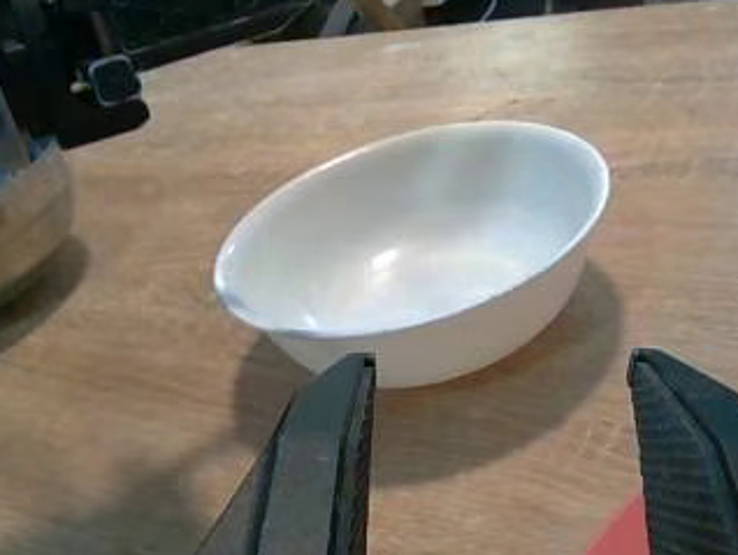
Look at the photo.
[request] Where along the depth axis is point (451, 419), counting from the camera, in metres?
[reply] approximately 0.31m
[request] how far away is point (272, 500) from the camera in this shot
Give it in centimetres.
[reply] approximately 8cm
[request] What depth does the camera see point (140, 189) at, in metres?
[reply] approximately 0.59m
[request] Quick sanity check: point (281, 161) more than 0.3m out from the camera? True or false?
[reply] true
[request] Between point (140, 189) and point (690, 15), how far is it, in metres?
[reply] approximately 0.36m
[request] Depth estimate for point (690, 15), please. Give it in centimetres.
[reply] approximately 58cm
